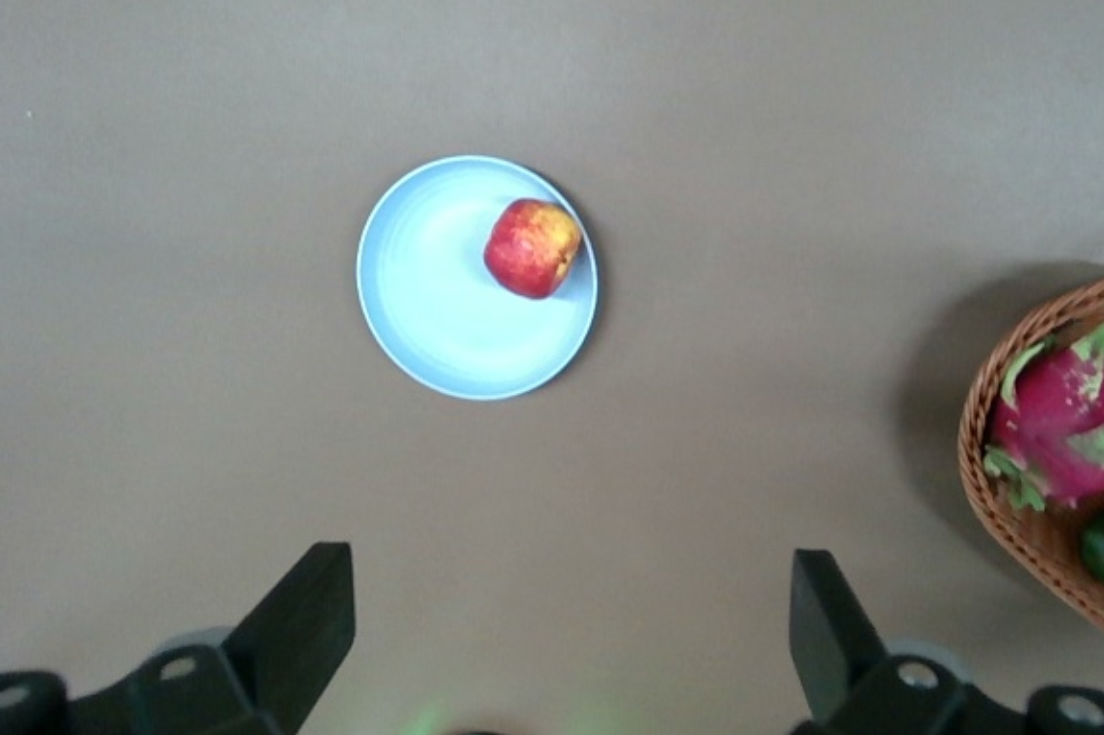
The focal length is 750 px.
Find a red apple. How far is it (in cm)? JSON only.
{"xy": [534, 248], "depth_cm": 53.4}
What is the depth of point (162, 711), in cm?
9.5
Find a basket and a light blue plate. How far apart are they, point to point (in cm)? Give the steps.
Basket: at (1016, 517), depth ≈ 55.8 cm
Light blue plate: at (432, 334), depth ≈ 62.8 cm
Difference across the image ≈ 47.7 cm
Depth difference = 62.8 − 55.8 = 7.0 cm
Total distance = √(difference across the image² + depth difference²) = √(47.7² + 7.0²) = 48.2 cm
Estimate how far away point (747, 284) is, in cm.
59.9
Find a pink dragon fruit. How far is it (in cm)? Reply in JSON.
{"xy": [1087, 407], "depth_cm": 47.0}
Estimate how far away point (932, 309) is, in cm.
58.8
